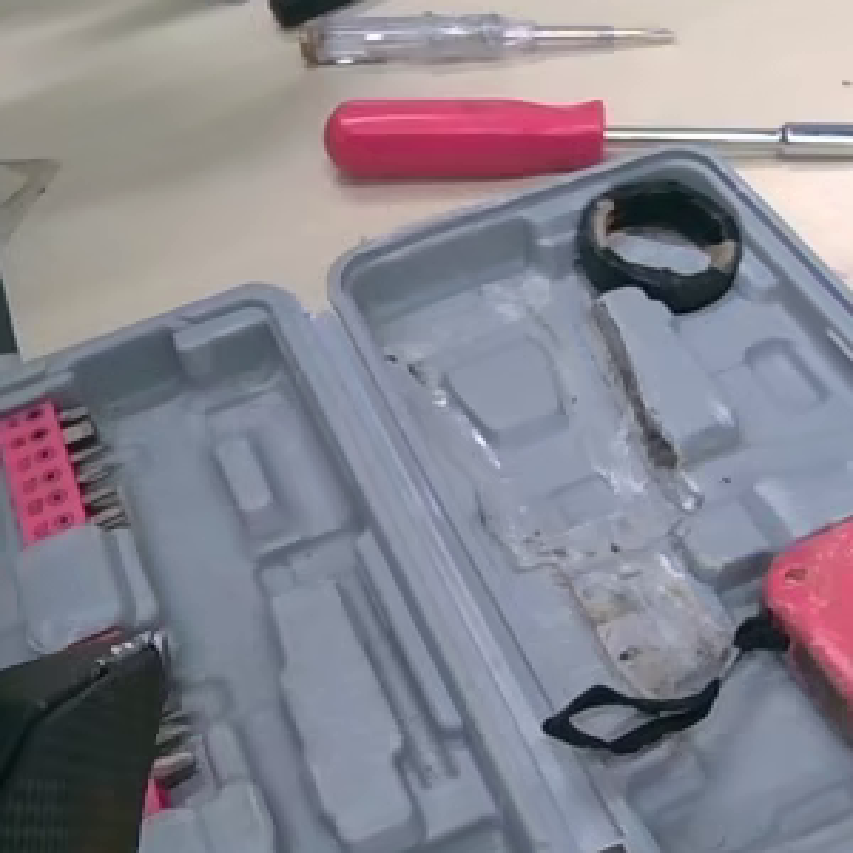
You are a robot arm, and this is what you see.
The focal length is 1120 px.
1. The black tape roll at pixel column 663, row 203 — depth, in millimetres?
322 mm
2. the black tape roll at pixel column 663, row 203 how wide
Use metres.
0.045 m
